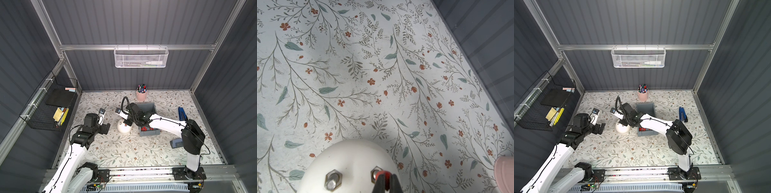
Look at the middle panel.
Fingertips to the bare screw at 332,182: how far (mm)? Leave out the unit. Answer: 47
